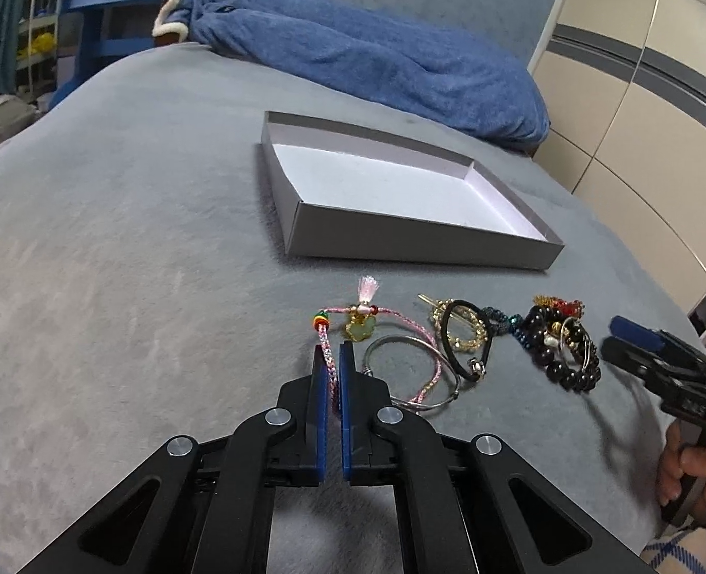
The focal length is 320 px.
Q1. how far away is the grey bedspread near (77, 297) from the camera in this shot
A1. 11.0 cm

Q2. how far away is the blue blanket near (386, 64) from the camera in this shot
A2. 80.3 cm

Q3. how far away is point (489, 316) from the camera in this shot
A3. 20.4 cm

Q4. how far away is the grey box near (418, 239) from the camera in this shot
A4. 20.1 cm

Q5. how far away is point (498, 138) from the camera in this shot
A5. 91.6 cm

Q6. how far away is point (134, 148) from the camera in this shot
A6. 21.2 cm

